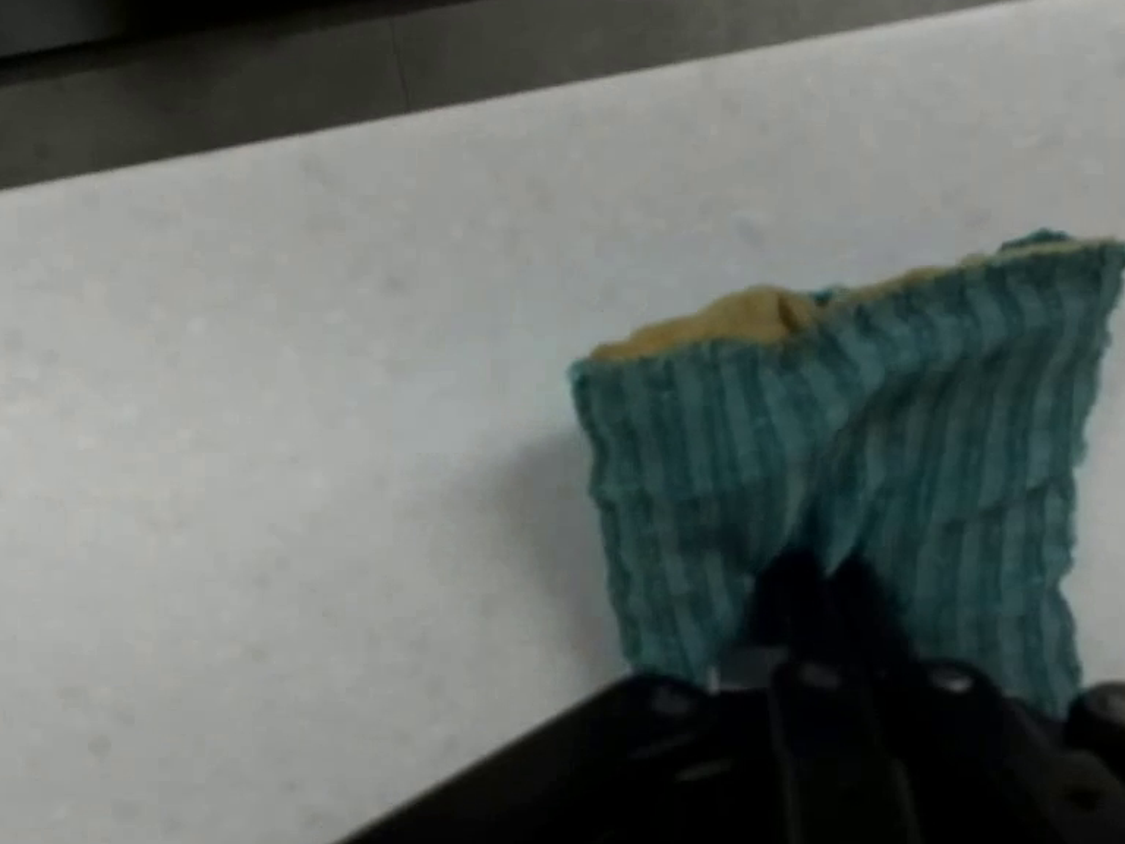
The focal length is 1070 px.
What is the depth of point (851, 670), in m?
0.132
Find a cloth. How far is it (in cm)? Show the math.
Location: (844, 421)
Edge pixels: (585, 434), (1070, 472)
Size in pixels = √((1070 − 585)² + (472 − 434)²) = 486 px
Physical size ≈ 7.2 cm
Depth = focal length × physical size ÷ size in pixels = 1070 × 7.2 ÷ 486 = 15.9 cm
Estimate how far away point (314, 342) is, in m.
0.164
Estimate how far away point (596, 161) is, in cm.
16.4
